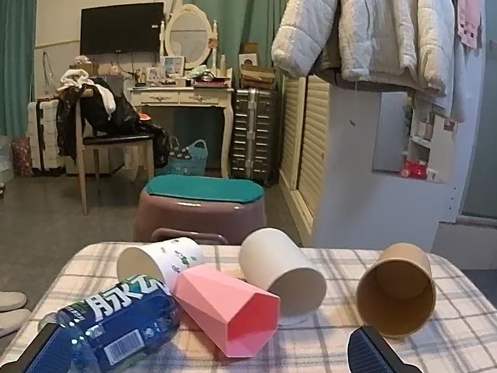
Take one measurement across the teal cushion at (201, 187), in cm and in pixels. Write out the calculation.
Actual size ≈ 30.8 cm
Endpoints: (147, 184), (263, 192)
Size in pixels = √((263 - 147)² + (192 - 184)²) = 116 px
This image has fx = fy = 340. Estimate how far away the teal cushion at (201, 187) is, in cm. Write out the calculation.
Distance = focal length × actual size / size in pixels = 340 × 30.8 / 116 = 90.3 cm
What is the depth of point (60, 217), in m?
1.869
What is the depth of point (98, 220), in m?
1.855
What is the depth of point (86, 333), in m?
0.228
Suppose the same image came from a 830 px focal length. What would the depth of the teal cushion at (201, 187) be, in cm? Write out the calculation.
Distance = focal length × actual size / size in pixels = 830 × 30.8 / 116 = 220.4 cm
